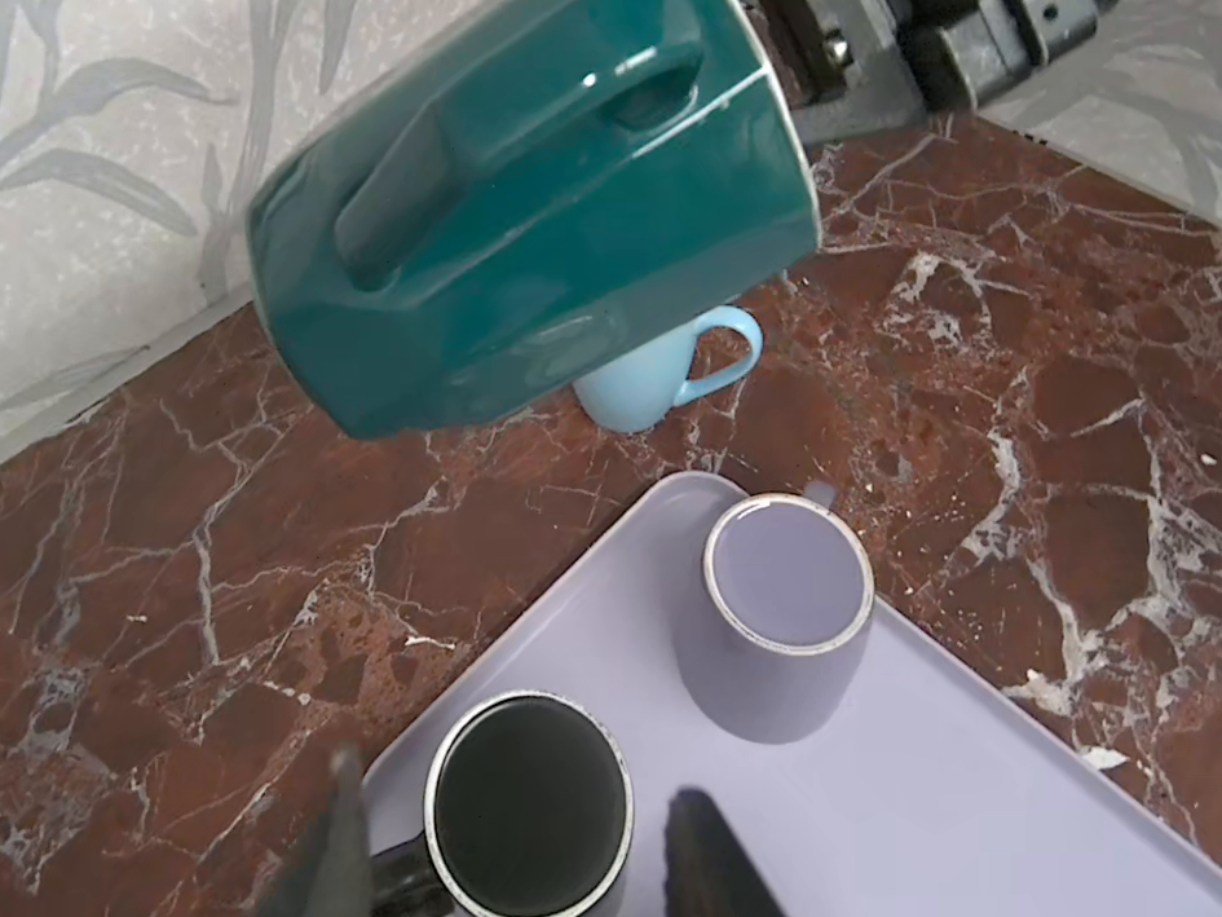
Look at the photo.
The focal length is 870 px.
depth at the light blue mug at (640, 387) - 506 millimeters
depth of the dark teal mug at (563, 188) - 156 millimeters
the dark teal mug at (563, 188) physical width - 70 millimeters
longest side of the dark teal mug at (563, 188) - 112 millimeters
